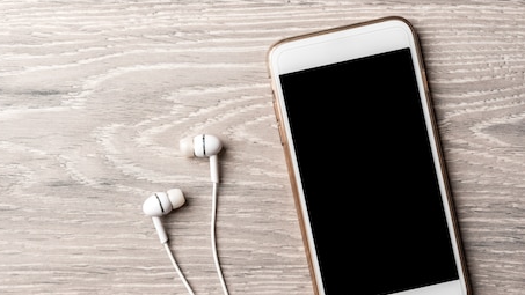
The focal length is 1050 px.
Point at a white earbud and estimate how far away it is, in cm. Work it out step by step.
Pixel: (162, 208)
Edge pixels: (154, 227), (173, 189)
Apparent size = sqrt((173 - 154)^2 + (227 - 189)^2) = 42 px
True size: about 1.9 cm
Depth = focal length * true size / apparent size = 1050 * 1.9 / 42 = 47.5 cm
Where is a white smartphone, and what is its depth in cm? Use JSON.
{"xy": [367, 177], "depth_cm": 47.9}
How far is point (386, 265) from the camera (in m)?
0.48
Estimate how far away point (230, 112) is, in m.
0.49
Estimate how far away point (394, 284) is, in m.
0.48
